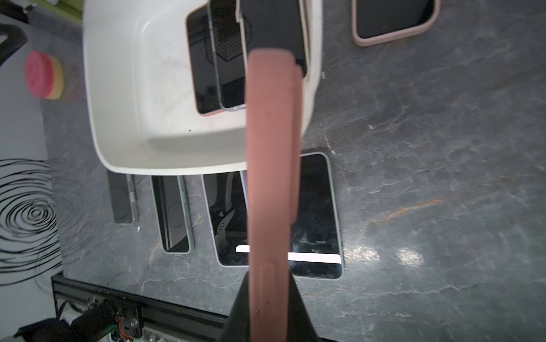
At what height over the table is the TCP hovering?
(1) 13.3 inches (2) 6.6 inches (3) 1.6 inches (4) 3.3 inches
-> (2)
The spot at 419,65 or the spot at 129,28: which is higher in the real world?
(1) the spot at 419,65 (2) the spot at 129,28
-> (2)
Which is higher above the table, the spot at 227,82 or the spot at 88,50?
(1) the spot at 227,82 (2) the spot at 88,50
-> (2)
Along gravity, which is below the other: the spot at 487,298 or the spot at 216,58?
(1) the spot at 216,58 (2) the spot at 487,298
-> (2)
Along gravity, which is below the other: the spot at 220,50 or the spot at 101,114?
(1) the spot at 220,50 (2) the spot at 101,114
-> (1)
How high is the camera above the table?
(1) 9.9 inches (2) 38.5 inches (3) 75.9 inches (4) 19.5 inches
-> (1)
